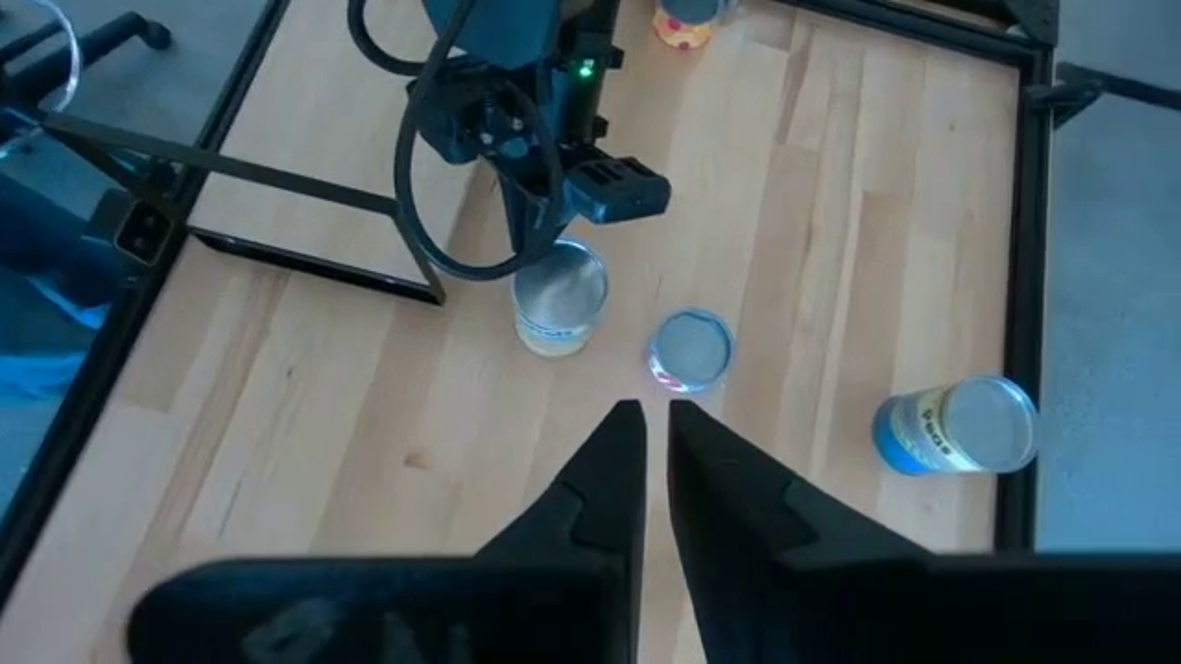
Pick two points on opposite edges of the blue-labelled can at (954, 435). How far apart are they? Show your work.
True span ≈ 6.1 cm
Edge pixels: (954, 386), (955, 471)
Span in pixels = √((955 − 954)² + (471 − 386)²) = 85 px
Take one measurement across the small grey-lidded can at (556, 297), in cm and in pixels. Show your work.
True span ≈ 6.5 cm
Edge pixels: (513, 297), (606, 297)
Span in pixels = 606 − 513 = 93 px
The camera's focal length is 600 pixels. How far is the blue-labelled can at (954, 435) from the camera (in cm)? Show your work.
Depth = focal length × true span ÷ span in pixels = 600 × 6.1 ÷ 85 = 43.1 cm
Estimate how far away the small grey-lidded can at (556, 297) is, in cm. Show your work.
Depth = focal length × true span ÷ span in pixels = 600 × 6.5 ÷ 93 = 41.9 cm
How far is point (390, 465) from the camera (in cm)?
46.8
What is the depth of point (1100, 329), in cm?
149.6
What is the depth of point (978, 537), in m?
0.489
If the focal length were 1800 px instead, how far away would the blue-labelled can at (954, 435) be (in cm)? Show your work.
Depth = focal length × true span ÷ span in pixels = 1800 × 6.1 ÷ 85 = 129.2 cm
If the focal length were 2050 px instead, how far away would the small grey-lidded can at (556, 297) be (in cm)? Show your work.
Depth = focal length × true span ÷ span in pixels = 2050 × 6.5 ÷ 93 = 143.3 cm
